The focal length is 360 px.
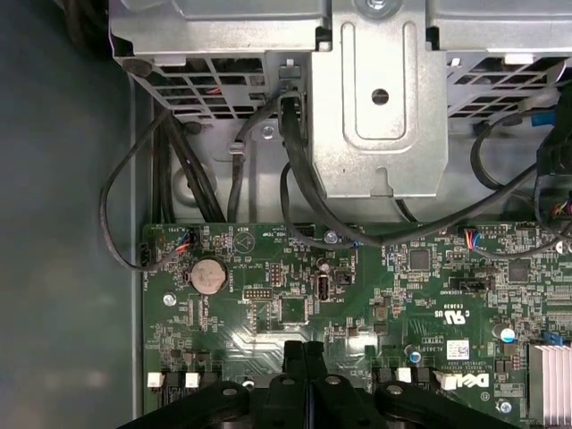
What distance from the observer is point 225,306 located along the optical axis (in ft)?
0.678

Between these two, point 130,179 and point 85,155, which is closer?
point 85,155

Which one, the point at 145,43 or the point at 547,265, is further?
the point at 547,265

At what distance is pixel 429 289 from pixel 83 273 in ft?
0.593

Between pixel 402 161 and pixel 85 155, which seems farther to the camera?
pixel 85 155

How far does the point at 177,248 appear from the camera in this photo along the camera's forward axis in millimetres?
186

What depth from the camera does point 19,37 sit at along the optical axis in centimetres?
11.5

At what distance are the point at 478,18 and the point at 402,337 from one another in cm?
16.2

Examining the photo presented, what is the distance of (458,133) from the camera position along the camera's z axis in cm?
22.3

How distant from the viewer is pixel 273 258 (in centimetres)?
20.7

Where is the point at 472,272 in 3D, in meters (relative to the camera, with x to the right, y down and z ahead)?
(0.110, 0.031, 0.205)

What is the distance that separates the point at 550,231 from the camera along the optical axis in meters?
0.192

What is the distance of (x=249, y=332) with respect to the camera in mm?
207

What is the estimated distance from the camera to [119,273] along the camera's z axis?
18.4cm

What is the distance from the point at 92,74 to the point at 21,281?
9.7 cm

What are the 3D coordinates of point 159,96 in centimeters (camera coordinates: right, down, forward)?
(-6.0, -6.0, 17.2)

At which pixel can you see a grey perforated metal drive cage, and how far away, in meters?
(375, 98), 0.126 meters

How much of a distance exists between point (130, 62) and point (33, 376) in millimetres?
118
